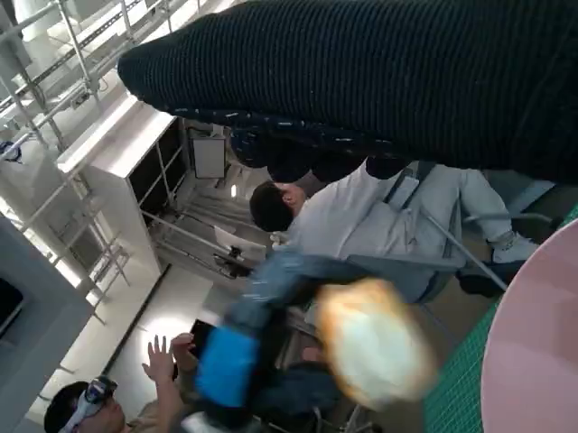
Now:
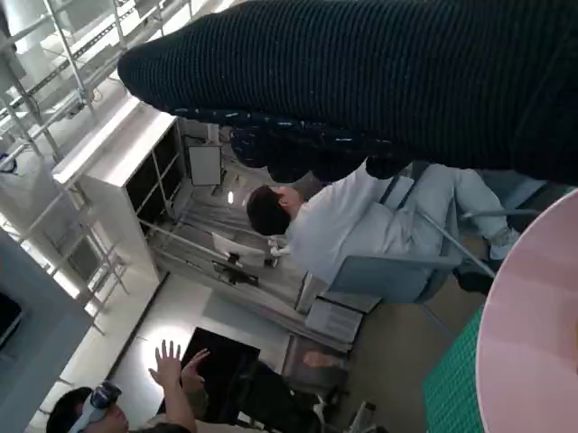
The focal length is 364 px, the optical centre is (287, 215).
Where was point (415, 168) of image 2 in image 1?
[421, 168]
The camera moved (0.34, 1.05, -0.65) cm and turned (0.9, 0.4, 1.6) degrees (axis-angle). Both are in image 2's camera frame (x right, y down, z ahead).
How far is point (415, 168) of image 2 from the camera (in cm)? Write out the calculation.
Same point in image 1: (421, 168)
Lens distortion: small
Without the rotation = (421, 168) rotated by (-0.9, -0.4, -1.6) degrees = (417, 170)
Parallax in x = 417 - 415 = 2 px, too small to triangulate
Depth ≈ 153.2 cm
